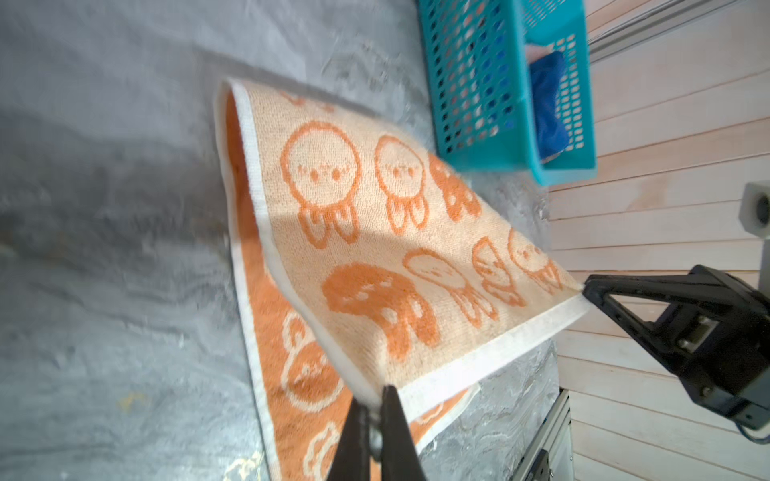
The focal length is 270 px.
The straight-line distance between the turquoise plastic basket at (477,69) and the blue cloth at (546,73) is 24.8 cm.
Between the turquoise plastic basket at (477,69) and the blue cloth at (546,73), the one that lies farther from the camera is the blue cloth.
